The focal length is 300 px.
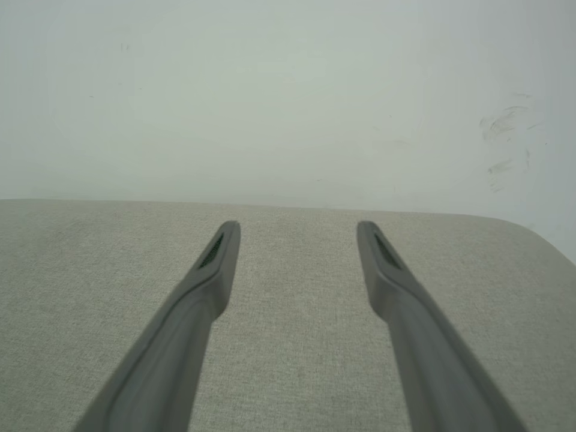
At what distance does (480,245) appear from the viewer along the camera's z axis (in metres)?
0.395

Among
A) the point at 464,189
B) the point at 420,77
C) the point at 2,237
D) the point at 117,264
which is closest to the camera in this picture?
the point at 117,264

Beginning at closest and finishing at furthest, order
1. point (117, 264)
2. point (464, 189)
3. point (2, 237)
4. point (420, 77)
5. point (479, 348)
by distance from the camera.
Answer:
point (479, 348) → point (117, 264) → point (2, 237) → point (420, 77) → point (464, 189)

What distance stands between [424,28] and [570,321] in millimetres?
490

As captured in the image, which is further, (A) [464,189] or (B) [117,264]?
(A) [464,189]

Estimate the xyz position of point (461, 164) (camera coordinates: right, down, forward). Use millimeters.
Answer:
(364, -109, 603)

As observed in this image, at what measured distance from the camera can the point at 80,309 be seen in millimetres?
298

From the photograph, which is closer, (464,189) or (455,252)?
(455,252)

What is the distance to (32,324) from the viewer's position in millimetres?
283

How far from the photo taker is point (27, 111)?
65.6cm

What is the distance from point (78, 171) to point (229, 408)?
0.736 m

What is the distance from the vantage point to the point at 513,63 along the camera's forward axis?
0.503 meters

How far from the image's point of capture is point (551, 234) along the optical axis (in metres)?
0.657

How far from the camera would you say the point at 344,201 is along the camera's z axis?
67.6cm

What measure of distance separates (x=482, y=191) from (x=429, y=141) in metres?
0.173

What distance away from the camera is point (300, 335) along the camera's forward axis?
0.267 metres

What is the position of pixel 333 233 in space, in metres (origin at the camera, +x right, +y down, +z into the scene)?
(0.065, 0.024, 0.416)

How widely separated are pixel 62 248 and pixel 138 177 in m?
0.347

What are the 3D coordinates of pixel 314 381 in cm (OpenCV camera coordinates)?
(2.1, 13.2, 23.1)

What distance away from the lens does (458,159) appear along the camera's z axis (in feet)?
1.961

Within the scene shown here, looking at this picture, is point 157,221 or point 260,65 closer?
point 157,221

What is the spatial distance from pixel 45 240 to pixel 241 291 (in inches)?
12.24

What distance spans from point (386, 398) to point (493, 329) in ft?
0.444
